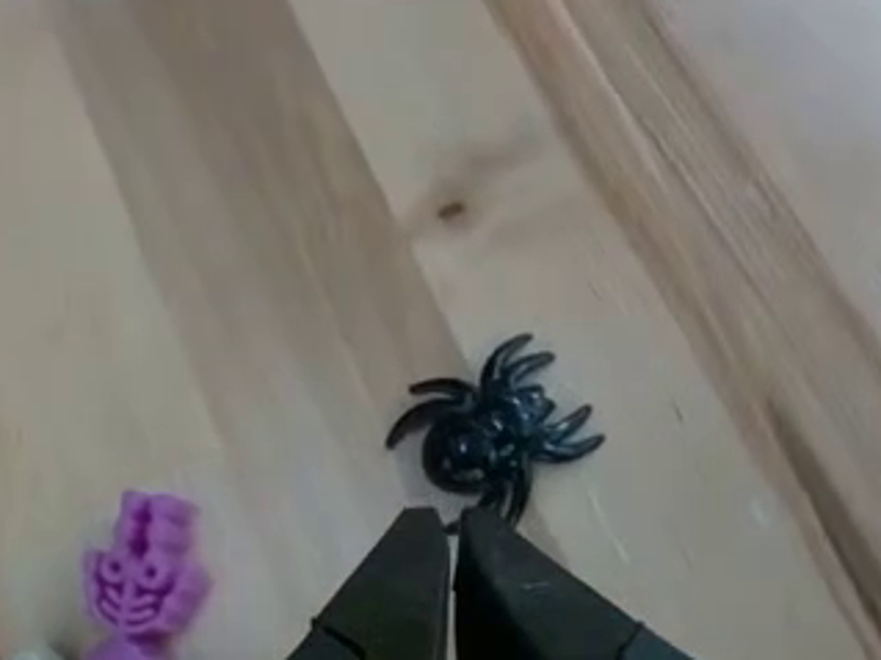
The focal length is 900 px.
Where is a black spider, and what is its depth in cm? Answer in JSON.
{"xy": [495, 432], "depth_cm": 14.2}
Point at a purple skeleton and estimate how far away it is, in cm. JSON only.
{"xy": [142, 592], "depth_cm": 14.1}
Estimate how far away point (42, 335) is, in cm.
16.2
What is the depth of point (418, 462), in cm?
14.6
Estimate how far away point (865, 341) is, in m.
0.139
